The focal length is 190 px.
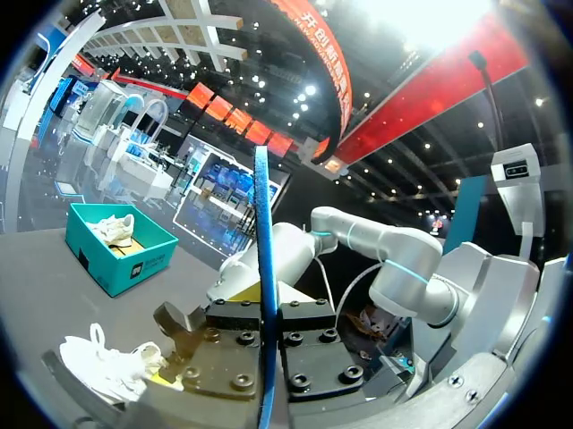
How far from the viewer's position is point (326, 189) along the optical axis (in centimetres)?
223.1

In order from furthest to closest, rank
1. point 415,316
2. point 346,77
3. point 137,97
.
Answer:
point 137,97
point 346,77
point 415,316

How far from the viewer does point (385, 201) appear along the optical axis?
6.675 metres

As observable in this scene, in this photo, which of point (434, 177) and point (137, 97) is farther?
point (434, 177)

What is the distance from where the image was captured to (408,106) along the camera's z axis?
3170mm

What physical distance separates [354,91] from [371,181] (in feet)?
12.351

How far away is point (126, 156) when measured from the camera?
12.358 feet

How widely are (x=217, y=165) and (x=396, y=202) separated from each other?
22.835 feet

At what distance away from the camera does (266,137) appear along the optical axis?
251.10 inches

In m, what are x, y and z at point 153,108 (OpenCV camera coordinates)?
(-3.912, -3.273, 4.308)

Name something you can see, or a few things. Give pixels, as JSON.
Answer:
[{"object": "insole", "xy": [264, 269]}]

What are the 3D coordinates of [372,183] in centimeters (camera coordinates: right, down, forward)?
(368.0, -115.3, 677.9)

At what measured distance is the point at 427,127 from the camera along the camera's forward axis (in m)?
3.483

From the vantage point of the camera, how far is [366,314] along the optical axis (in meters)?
2.971

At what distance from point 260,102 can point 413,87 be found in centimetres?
504.3

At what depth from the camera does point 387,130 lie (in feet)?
13.769

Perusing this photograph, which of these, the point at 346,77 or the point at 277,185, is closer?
the point at 346,77

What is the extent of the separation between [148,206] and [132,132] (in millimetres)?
2635
